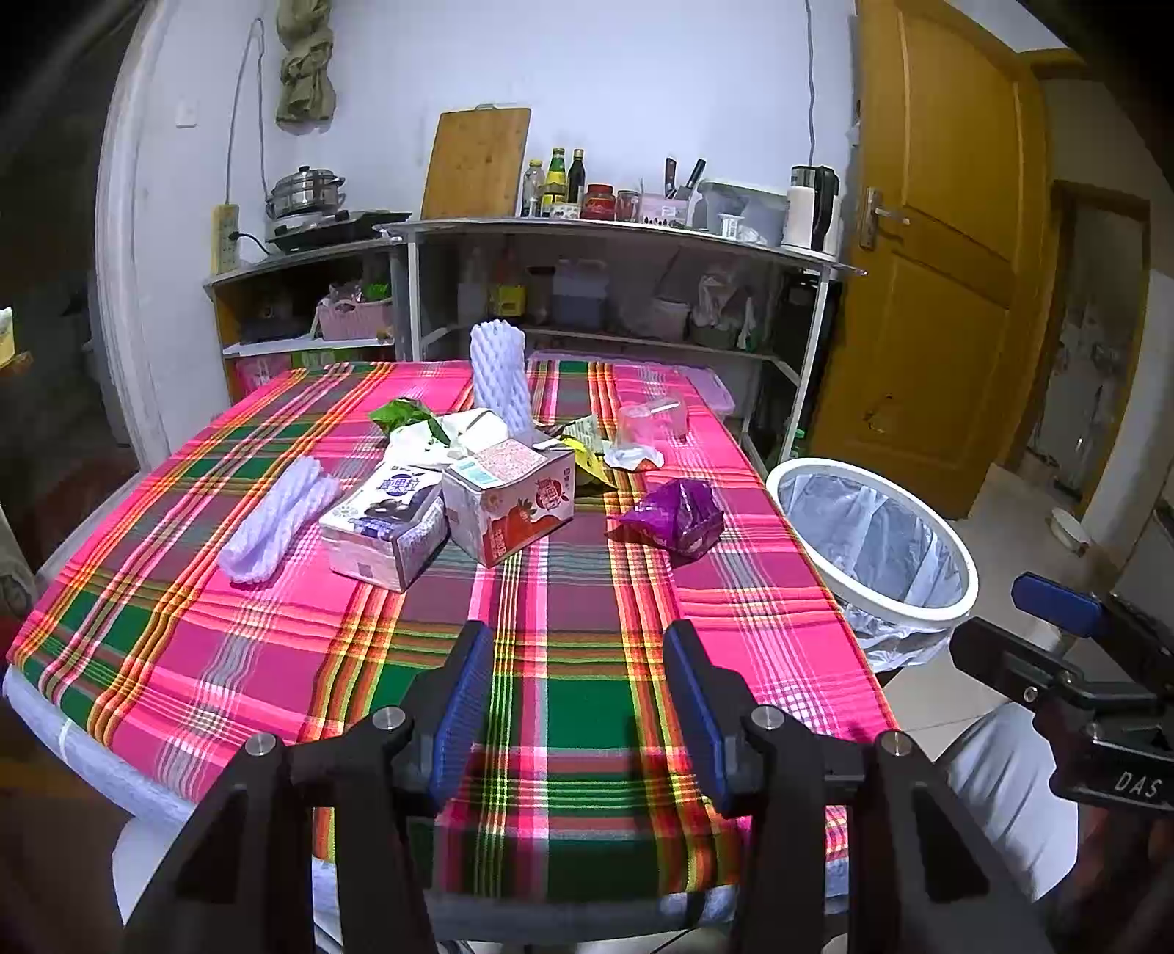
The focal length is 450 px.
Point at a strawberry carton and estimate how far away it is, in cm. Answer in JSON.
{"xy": [507, 494], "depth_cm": 23.7}
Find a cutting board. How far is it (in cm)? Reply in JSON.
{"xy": [475, 166], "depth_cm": 107.9}
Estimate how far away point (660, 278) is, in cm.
130.6
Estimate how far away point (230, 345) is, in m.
1.051
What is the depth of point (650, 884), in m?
0.113
